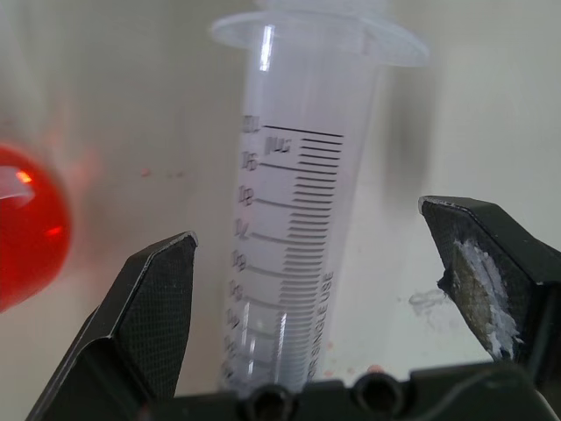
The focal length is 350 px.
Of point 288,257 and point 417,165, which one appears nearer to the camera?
point 288,257

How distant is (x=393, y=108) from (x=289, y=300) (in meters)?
0.069

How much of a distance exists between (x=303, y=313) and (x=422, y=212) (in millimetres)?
45

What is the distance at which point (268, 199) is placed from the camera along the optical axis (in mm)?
85

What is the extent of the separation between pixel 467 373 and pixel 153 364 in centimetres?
5.7

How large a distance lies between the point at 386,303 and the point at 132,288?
3.32 inches

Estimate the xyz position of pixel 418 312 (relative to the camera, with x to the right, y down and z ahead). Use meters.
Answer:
(0.049, 0.035, 0.118)

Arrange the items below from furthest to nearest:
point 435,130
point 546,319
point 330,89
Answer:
point 435,130, point 330,89, point 546,319

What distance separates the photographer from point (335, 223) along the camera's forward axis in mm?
88

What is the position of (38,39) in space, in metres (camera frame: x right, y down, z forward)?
(-0.086, -0.061, 0.123)

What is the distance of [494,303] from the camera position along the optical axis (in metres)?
0.069

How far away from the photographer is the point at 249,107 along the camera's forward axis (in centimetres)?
8.6

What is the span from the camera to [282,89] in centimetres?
8.1

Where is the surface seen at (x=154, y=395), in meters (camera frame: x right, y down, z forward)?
(-0.024, 0.036, 0.067)

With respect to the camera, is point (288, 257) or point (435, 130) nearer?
point (288, 257)

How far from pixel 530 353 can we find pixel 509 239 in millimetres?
21

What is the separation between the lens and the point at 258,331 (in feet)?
0.306

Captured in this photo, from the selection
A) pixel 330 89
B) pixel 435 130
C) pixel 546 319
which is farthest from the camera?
pixel 435 130

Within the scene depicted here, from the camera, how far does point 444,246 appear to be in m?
0.088

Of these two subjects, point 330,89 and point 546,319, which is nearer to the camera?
point 546,319

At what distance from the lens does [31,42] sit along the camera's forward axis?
0.124 metres

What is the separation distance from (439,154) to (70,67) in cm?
13.3

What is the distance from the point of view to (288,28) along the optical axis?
78 mm
